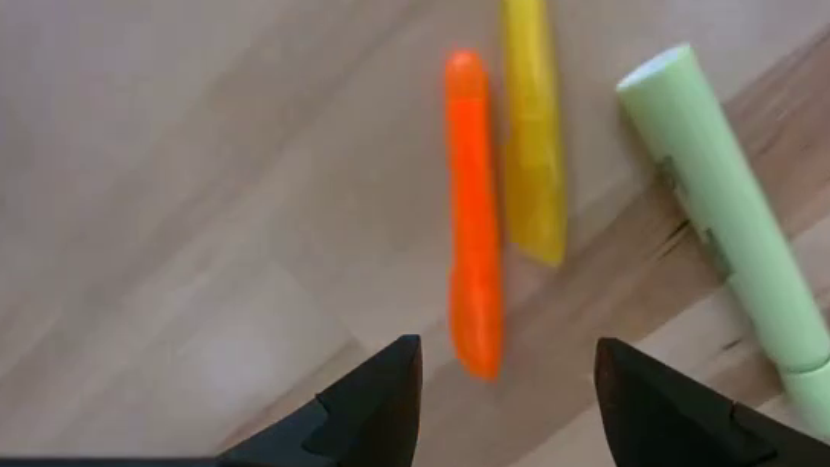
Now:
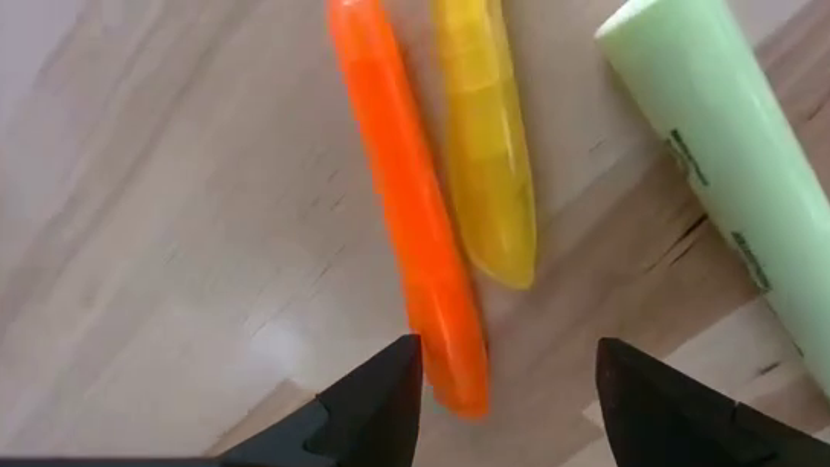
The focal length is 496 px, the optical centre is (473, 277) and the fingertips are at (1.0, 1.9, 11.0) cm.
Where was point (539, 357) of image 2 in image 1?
[555, 329]
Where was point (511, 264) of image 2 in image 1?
[546, 249]
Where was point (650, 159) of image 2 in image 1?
[649, 175]
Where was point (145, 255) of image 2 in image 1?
[255, 236]
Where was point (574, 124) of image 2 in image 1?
[596, 147]
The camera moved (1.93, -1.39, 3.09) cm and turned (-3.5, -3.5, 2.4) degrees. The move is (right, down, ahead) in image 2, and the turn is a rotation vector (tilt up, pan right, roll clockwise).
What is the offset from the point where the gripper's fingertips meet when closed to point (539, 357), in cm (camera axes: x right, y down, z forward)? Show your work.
Same point in image 1: (555, 329)
Lens distortion: small
With the camera's turn undone = (555, 329) rotated by (3.5, 3.5, -2.4) degrees = (588, 295)
Parallax in y = 295 - 357 = -62 px
Pixels from centre = 295 - 277 = 18 px
Depth = (focal length × move down - pixels from centre × move ahead) / parallax = (496 × (-1.39) - 18 × 3.09) / (-62) = (-689.44 - 55.62) / (-62) = -745.06 / (-62) = 12.0 cm
Right of the camera = (x - centre x) × depth / focal length = (539 - 473) × 12.0 / 496 = 1.6 cm
Down from the camera = (y - centre y) × depth / focal length = (357 - 277) × 12.0 / 496 = 1.9 cm
From the fingertips = (right, down, depth) - fingertips = (1.6, 1.9, 12.0) - (1.0, 1.9, 11.0) = (0.6, 0.0, 1.0) cm
Is that point where the fingertips would close? maybe
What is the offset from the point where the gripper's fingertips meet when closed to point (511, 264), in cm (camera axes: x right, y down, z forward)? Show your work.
Same point in image 1: (546, 249)
Lens distortion: small
With the camera's turn undone = (546, 249) rotated by (3.5, 3.5, -2.4) degrees = (576, 214)
Parallax in x = 576 - 511 = 65 px
Pixels from centre = 576 - 473 = 103 px
Depth = (focal length × move right - pixels from centre × move ahead) / parallax = (496 × 1.93 - 103 × 3.09) / 65 = (957.28 - 318.27) / 65 = 639.01 / 65 = 9.8 cm
Right of the camera = (x - centre x) × depth / focal length = (511 - 473) × 9.8 / 496 = 0.8 cm
Down from the camera = (y - centre y) × depth / focal length = (264 - 277) × 9.8 / 496 = -0.3 cm
From the fingertips = (right, down, depth) - fingertips = (0.8, -0.3, 9.8) - (1.0, 1.9, 11.0) = (-0.2, -2.2, -1.2) cm
Is that point where the fingertips would close? no
